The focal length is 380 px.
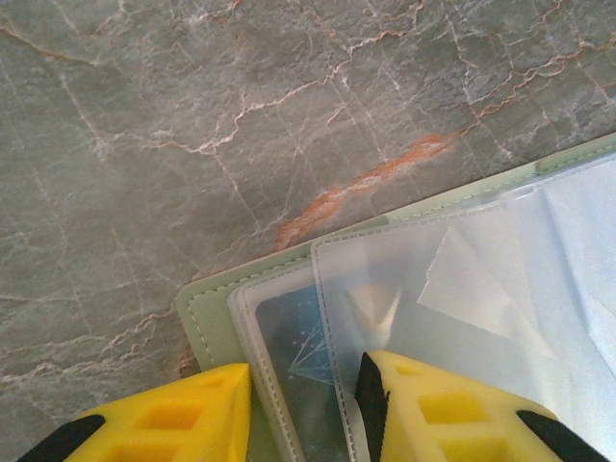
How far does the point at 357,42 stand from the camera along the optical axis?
0.325ft

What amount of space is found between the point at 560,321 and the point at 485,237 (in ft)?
0.106

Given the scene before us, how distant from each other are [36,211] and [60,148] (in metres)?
0.016

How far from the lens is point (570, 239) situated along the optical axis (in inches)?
4.04

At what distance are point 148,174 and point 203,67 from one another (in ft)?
0.099

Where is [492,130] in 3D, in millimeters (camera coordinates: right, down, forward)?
(52, -28, 104)

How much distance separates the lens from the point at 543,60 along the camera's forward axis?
0.105 m

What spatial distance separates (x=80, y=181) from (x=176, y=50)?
1.59 inches

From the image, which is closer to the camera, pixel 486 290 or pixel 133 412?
pixel 133 412

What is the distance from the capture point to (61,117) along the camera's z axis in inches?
3.60

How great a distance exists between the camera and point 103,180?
0.093 meters

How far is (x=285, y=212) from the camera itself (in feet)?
0.323

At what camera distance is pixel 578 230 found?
4.05 inches

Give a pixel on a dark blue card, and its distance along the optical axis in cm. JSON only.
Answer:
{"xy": [298, 346], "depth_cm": 9.7}

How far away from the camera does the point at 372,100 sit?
0.100m

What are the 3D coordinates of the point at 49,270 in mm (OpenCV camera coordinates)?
(-62, 10, 92)

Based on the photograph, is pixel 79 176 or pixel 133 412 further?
pixel 79 176
